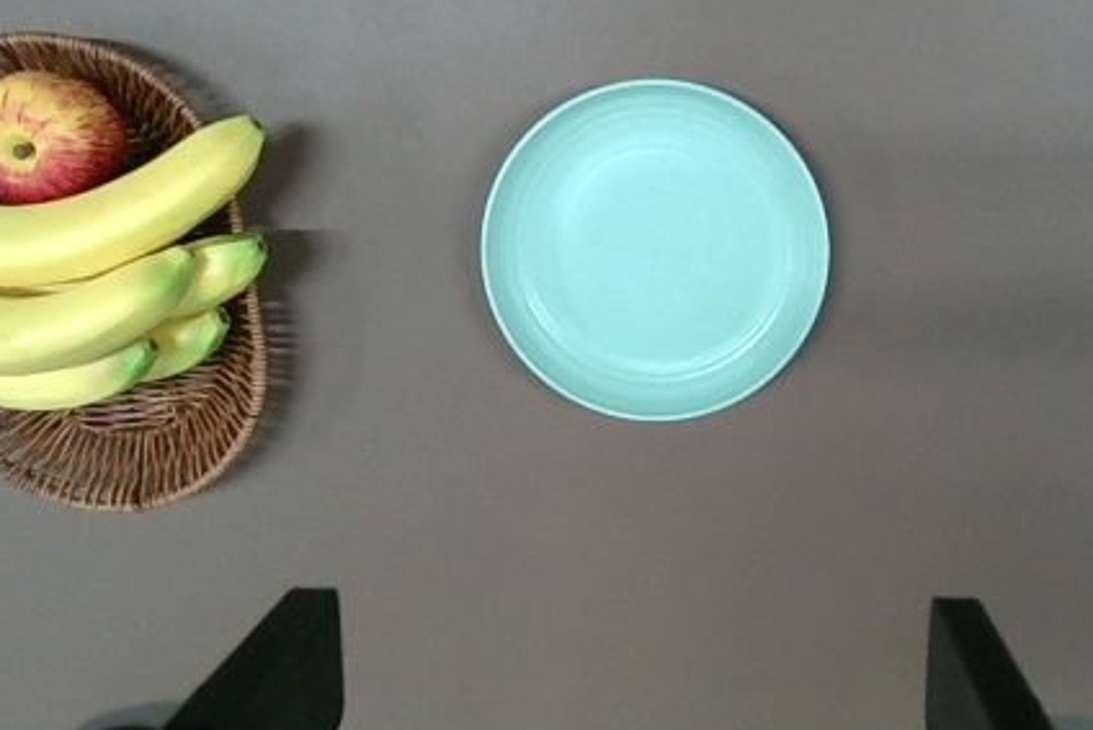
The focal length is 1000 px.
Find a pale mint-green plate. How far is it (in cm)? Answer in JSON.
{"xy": [656, 246], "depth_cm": 59.1}
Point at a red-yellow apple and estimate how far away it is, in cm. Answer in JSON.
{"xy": [42, 132], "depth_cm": 50.7}
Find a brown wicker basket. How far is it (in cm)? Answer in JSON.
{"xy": [99, 444], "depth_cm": 60.9}
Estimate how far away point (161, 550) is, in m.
0.637
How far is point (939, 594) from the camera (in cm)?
64.5
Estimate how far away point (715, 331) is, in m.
0.601
